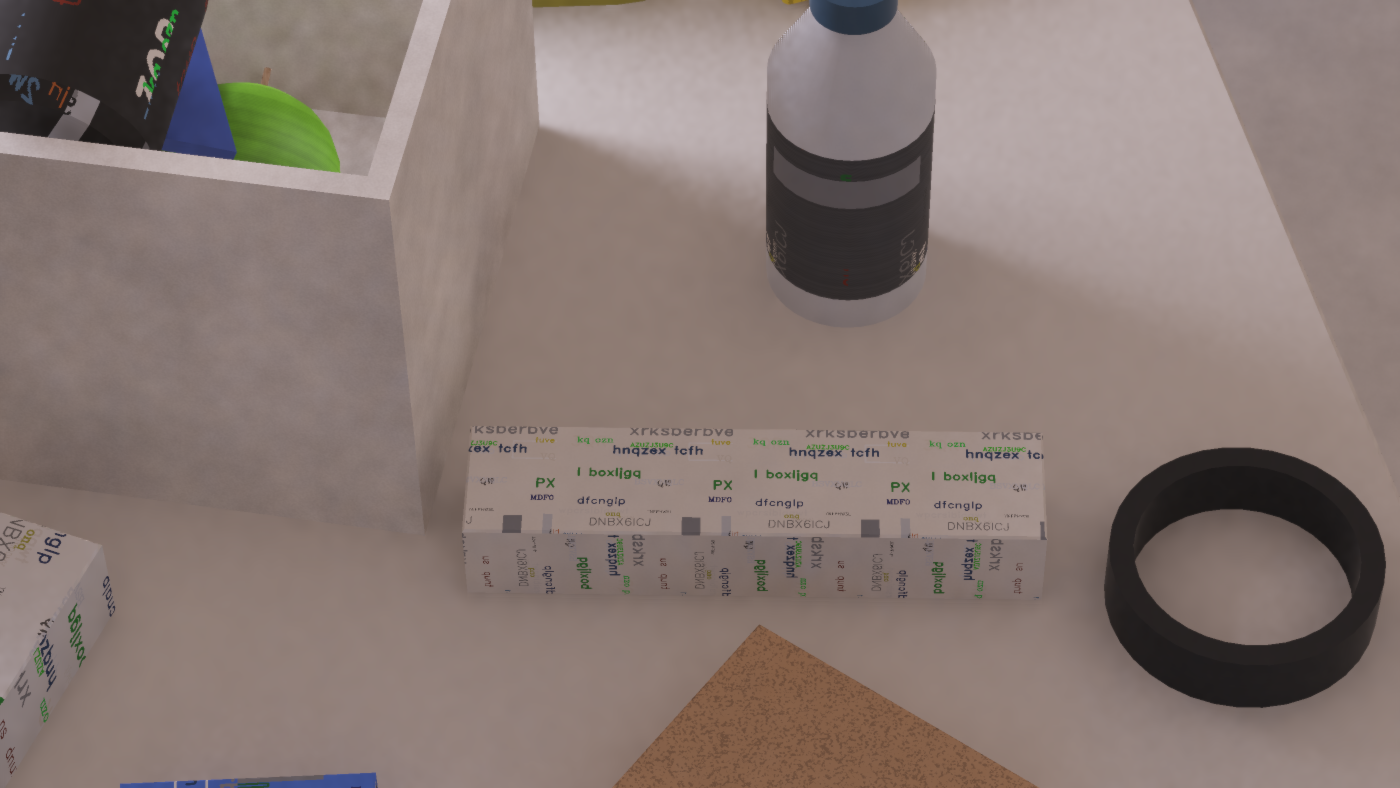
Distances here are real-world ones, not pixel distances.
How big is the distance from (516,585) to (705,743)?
105 millimetres

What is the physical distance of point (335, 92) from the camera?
1.436m

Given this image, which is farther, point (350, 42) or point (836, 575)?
point (350, 42)

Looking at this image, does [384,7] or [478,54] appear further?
[384,7]

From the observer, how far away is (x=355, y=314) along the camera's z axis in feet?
4.042

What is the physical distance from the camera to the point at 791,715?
1234 millimetres

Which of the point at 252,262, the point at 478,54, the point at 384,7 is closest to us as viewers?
the point at 252,262

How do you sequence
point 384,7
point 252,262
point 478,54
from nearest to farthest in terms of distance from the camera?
point 252,262
point 478,54
point 384,7

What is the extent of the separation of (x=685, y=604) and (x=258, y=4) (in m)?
0.289

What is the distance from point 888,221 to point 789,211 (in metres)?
0.035

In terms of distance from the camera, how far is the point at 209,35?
1424mm

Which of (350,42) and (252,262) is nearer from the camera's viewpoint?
(252,262)

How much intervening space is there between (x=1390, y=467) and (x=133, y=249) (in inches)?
47.31

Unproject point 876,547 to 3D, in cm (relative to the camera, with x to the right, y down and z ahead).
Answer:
(5.9, 5.1, 127.5)

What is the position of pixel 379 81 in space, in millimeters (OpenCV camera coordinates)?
(-120, -117, 1427)

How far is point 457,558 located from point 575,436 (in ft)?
0.196

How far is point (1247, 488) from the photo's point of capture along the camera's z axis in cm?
131.1

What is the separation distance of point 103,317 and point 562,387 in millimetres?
182

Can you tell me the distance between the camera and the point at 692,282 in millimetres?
1391

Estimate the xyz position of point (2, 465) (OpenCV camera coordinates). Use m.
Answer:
(-0.243, 0.025, 1.328)

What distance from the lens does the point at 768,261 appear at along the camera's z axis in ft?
4.537

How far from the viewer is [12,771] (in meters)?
1.252

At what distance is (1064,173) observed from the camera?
56.06 inches
